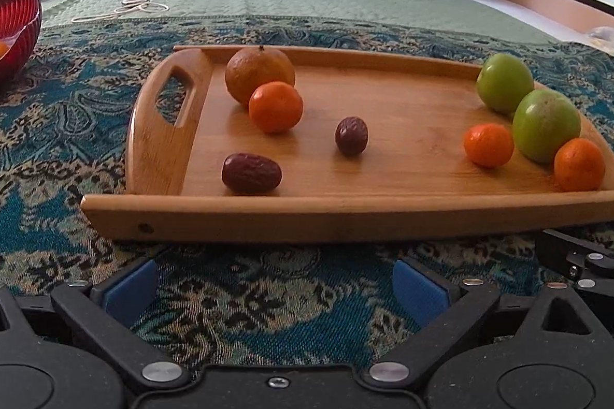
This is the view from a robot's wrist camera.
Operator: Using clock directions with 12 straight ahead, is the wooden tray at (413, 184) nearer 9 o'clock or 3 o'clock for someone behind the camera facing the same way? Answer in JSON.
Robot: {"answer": "3 o'clock"}
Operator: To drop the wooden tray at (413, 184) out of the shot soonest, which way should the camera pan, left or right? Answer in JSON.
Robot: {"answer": "left"}
